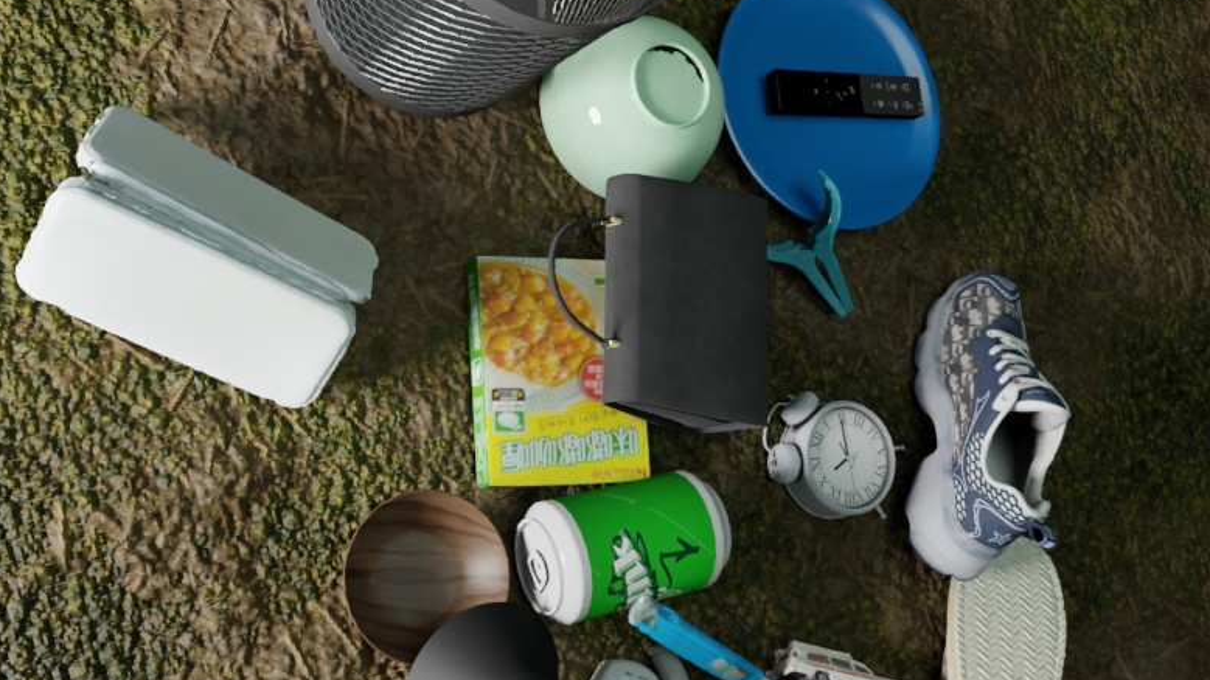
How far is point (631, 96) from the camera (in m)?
1.050
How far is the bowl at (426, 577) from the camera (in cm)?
97.6
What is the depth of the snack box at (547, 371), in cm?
104.8
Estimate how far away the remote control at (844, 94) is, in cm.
117.9
